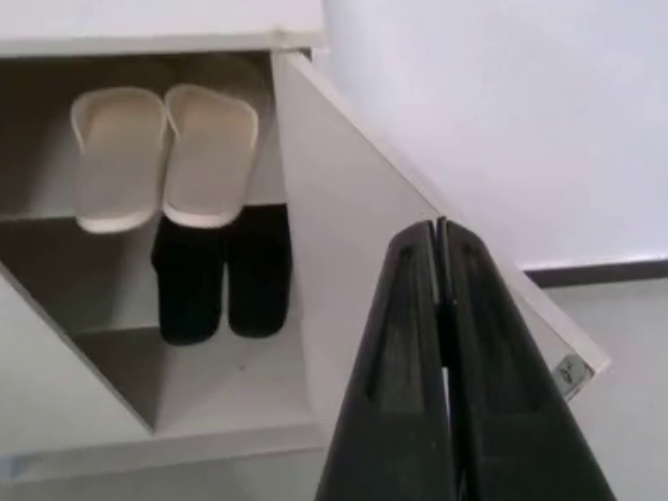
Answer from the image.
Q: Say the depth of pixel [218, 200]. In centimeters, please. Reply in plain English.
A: From the lens, pixel [218, 200] is about 57.3 cm away.
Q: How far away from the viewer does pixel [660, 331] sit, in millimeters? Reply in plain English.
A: Measured from the camera, pixel [660, 331] is 1155 mm away.
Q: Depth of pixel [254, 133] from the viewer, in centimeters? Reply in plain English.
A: The camera sees pixel [254, 133] at a depth of 60.8 cm.
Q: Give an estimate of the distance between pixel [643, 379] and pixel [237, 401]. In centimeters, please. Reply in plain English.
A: The estimated distance from pixel [237, 401] to pixel [643, 379] is 82.9 cm.
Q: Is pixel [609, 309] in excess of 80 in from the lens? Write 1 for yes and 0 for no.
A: 0
